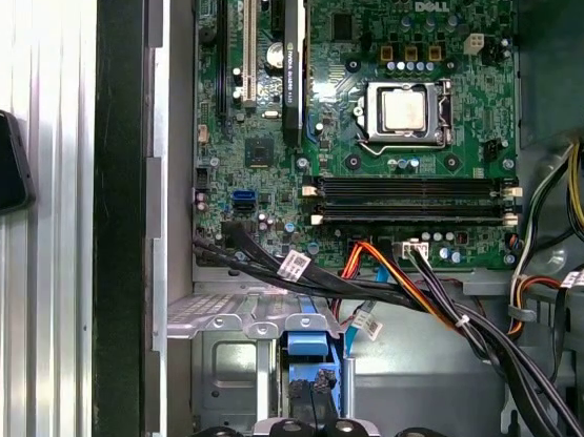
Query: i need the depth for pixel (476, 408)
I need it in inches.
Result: 12.8 inches
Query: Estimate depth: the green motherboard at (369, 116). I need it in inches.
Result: 12.5 inches
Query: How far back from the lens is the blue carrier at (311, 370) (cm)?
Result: 17.0 centimetres
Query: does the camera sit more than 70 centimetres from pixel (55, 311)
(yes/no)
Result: no
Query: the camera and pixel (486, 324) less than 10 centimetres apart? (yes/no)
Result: no
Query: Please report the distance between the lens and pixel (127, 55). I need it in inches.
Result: 6.3 inches
